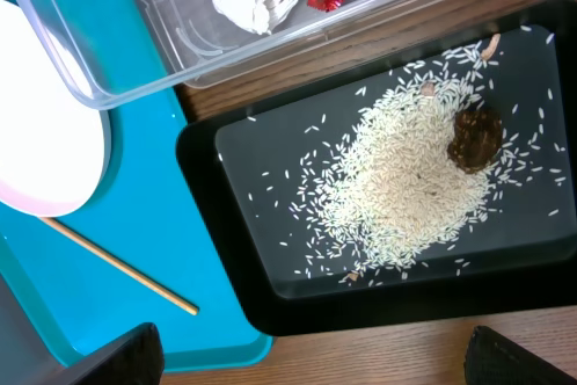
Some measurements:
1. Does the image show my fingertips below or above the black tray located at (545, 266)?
In the image, the fingertips are below the black tray located at (545, 266).
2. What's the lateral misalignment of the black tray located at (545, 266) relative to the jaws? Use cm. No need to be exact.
Seen from the wrist camera, the black tray located at (545, 266) is offset from the fingertips by 17 centimetres to the right.
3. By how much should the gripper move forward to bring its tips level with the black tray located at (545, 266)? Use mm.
Looking down the gripper's axis, the fingertips are behind the black tray located at (545, 266) by 166 millimetres.
